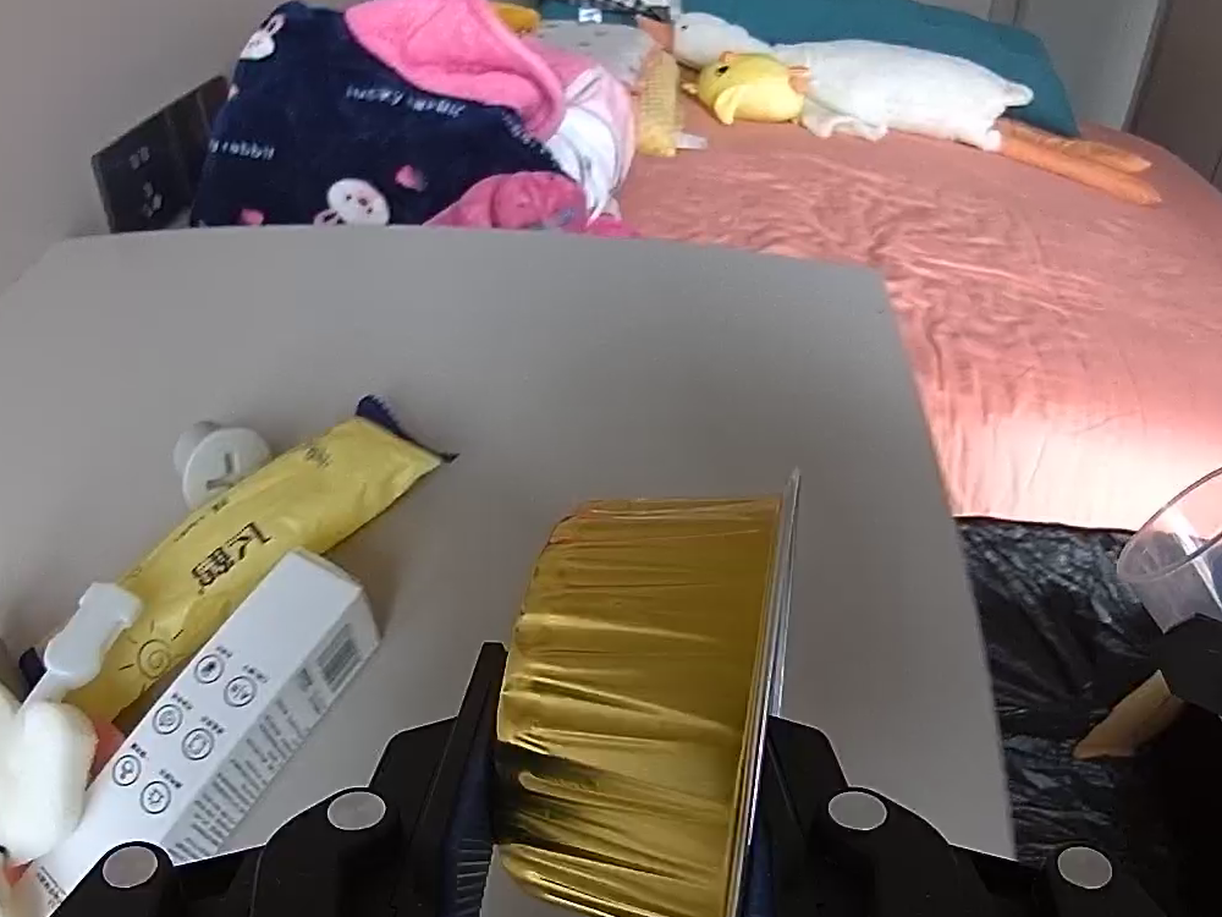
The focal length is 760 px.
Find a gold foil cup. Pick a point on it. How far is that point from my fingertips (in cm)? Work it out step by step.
Where the fingertips would meet: at (611, 698), depth ≈ 13.1 cm
Gold foil cup: at (645, 658), depth ≈ 9.1 cm
Ahead = object depth − fingertip depth = 9.1 − 13.1 = -4.0 cm
Right of the fingertips ≈ 0.4 cm
Down from the fingertips ≈ -1.5 cm
Straight-line distance = √(ahead² + right² + down²) = √((-4.0)² + 0.4² + (-1.5)²) = 4.3 cm
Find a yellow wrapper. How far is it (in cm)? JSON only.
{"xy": [326, 487], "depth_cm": 20.9}
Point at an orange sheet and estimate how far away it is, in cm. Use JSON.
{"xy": [1094, 349], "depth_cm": 85.0}
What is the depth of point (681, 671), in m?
0.091
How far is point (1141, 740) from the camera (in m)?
0.462
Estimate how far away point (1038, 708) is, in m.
0.446
